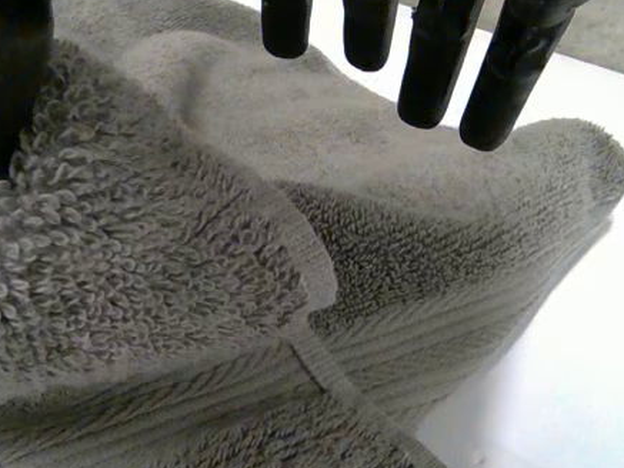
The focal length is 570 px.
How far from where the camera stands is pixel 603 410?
0.951 feet

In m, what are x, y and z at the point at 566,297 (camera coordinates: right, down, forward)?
(0.147, 0.037, 0.339)

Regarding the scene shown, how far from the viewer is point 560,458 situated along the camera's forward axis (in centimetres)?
26.8

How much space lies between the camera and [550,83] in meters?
0.549

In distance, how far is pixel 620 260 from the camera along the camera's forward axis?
1.206ft

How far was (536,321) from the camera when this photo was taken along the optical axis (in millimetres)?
322

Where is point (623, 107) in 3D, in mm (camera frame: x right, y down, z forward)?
(274, -111, 528)

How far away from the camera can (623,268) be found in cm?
36.3

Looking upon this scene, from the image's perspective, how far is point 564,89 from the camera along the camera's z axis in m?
0.543

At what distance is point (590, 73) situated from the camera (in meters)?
0.575

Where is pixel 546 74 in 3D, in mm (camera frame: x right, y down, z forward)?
(219, -150, 560)

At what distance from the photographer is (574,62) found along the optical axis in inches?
23.30
